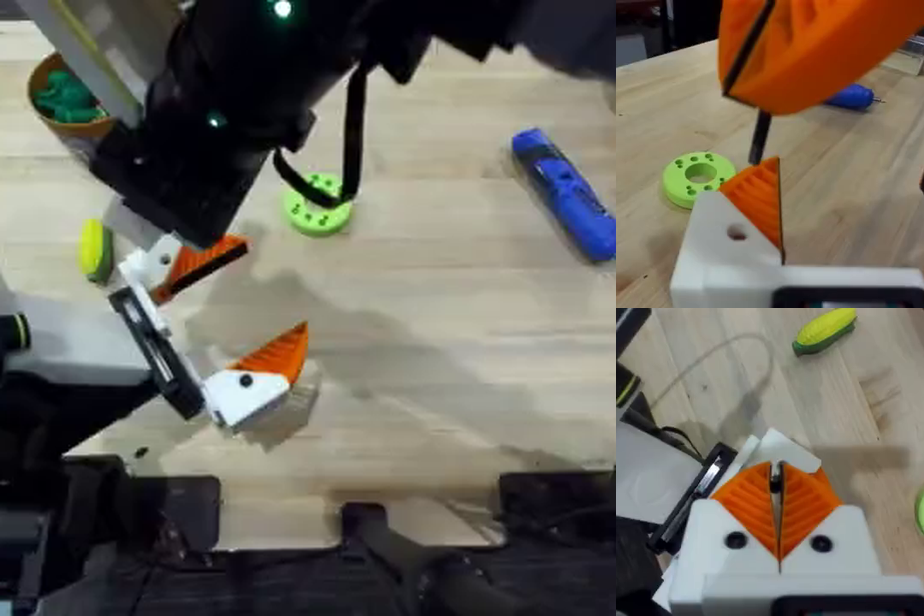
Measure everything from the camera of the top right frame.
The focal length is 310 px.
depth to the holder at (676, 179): 377mm.
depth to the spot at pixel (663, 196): 380mm.
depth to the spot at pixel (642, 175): 403mm.
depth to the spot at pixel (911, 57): 795mm.
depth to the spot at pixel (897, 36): 71mm.
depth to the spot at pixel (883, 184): 443mm.
